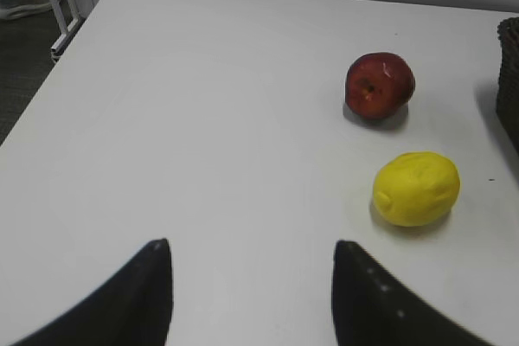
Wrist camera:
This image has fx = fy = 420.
Measure the gap from the fingertips to the black basket at (508, 29).
=> 430 mm
